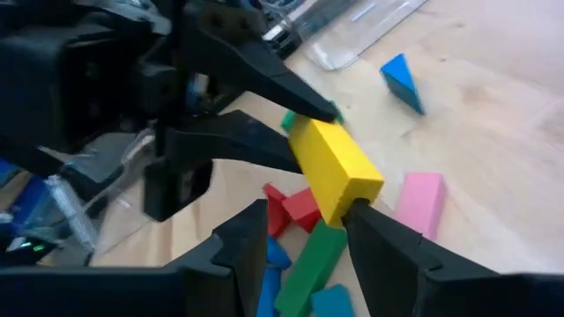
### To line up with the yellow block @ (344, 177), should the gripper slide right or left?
right

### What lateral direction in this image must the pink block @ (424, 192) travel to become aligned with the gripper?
left

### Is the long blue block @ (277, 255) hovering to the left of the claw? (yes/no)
yes

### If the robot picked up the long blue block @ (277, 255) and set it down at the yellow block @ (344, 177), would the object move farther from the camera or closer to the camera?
closer

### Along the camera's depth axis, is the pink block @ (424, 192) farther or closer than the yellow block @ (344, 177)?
farther

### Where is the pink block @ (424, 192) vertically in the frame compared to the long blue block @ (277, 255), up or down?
up

